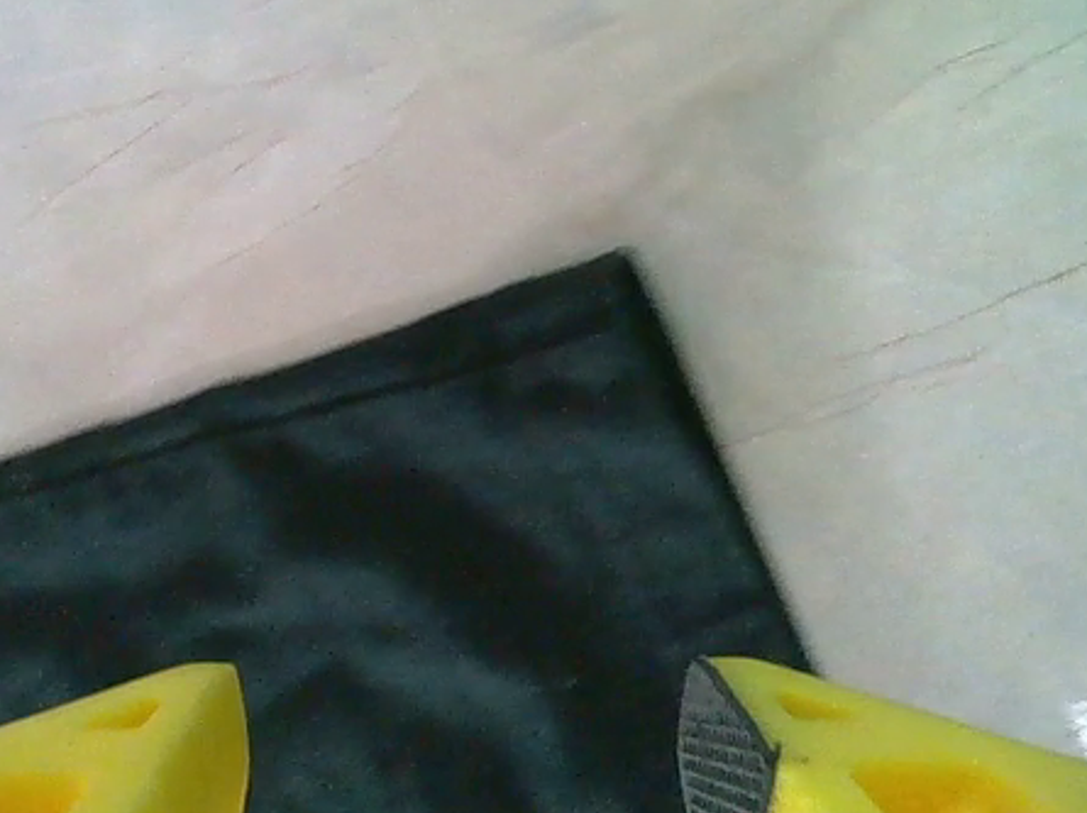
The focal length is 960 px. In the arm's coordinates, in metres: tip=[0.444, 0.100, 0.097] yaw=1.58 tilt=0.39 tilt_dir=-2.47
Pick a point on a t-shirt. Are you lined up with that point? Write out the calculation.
T-shirt: pixel (411, 494)
Spot straight below the gripper: (572, 482)
Gap right in the image: about -0.029 m
Gap up in the image: about -0.005 m
Image right, in the arm's axes = (cos(yaw), sin(yaw)) = (cos(1.58), sin(1.58)) = (-0.009, 1.000)
Image up, in the arm's axes = (-sin(yaw), cos(yaw)) = (-1.000, -0.009)
Move = gap right * image right + gap up * image up = -0.029 * (-0.009, 1.000) + (-0.005) * (-1.000, -0.009) = (0.005, -0.029) m
Goal = tip + move = (0.444, 0.100) + (0.005, -0.029) = (0.449, 0.071) m
Length of the move = sqrt(0.005^2 + (-0.029)^2) = 0.029 m
Lined up (within 0.02 m)? 0.029 >= 0.02, so no
